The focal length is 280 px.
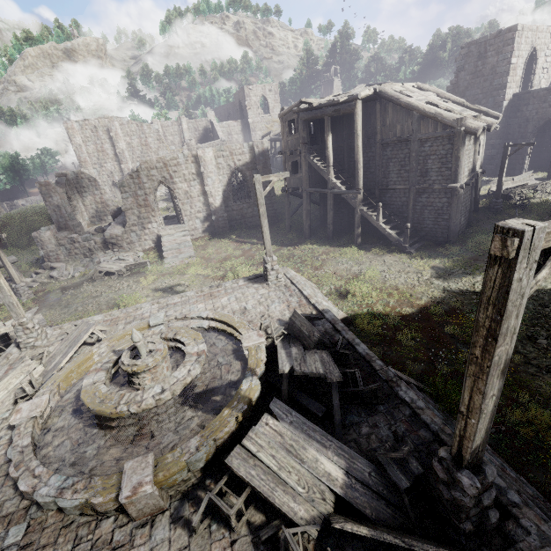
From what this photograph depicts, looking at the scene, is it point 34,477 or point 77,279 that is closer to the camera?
point 34,477

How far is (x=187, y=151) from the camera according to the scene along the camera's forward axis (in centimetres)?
2412

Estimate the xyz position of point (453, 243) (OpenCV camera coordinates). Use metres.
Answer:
(11.07, -1.98, 17.56)

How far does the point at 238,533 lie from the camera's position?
4.73m

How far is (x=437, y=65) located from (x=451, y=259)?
66.6m

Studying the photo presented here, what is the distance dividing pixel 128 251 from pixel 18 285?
805 cm

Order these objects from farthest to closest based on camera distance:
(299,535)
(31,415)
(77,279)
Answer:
(77,279)
(31,415)
(299,535)

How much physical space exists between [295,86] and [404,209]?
65.0 metres

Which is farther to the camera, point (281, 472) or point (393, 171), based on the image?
point (393, 171)

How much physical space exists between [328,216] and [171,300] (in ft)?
43.4

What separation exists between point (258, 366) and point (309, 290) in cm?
525

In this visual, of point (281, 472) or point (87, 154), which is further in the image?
point (87, 154)

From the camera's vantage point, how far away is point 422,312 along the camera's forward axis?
12102 mm

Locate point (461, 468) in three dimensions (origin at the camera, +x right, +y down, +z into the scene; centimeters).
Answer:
(269, 279, 407)

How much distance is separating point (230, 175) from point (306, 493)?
81.8ft

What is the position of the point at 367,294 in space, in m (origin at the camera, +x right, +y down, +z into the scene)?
(4.56, 0.95, 13.98)

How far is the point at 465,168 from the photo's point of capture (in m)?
16.7

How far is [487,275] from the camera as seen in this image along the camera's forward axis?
299 cm

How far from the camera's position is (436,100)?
1784 cm

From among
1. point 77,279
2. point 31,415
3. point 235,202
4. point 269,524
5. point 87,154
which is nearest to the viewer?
point 269,524

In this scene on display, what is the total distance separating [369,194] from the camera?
20.0m

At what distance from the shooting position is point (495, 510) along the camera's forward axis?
430 cm

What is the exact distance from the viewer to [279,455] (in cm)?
510
